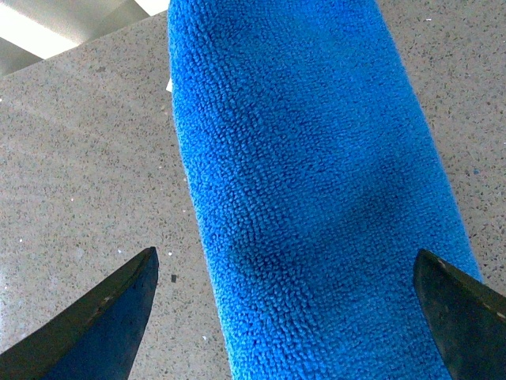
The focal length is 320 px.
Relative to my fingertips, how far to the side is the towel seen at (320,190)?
0.016 m to the right.
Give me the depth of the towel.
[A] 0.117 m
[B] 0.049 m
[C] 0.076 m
A
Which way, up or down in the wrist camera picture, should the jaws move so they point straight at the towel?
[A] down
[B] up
B
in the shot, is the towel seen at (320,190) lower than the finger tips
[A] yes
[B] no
B
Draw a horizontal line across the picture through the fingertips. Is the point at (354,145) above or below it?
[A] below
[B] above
B
